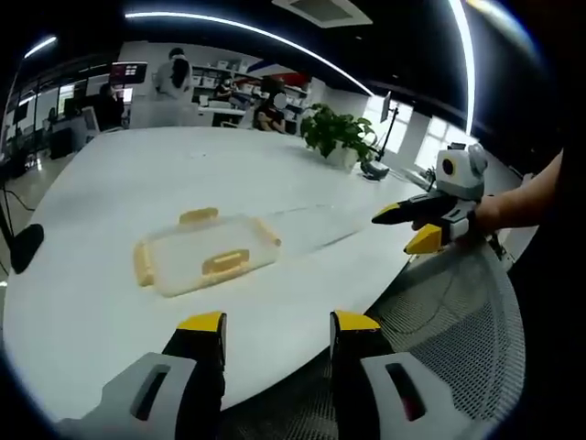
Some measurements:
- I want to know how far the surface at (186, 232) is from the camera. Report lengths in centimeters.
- 25.8 centimeters
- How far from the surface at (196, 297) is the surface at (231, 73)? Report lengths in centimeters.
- 580.1 centimeters
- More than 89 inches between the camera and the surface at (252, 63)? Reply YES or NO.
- YES
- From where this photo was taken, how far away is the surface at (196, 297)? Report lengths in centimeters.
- 18.1 centimeters
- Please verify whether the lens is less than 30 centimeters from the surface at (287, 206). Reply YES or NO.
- NO
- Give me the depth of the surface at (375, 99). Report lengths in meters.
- 4.720 meters
